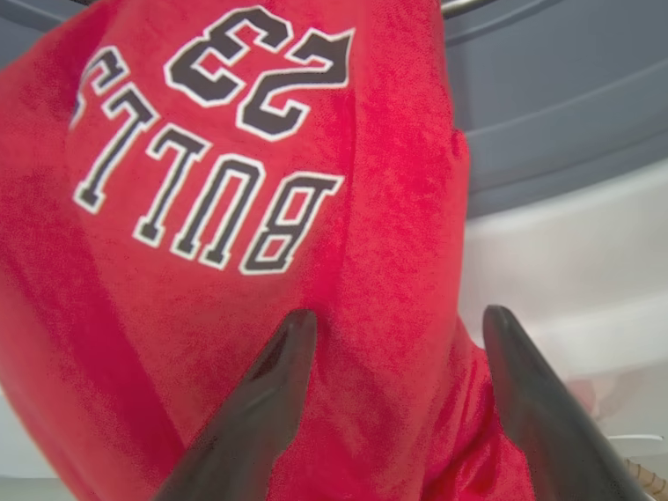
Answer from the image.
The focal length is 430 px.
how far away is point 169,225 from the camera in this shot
9.5 centimeters.
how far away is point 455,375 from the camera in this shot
11.6 centimeters.
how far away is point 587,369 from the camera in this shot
15.7 centimeters.
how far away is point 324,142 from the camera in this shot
9.4 centimeters.
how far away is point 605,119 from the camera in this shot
8.6 centimeters.
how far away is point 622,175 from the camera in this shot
9.6 centimeters.
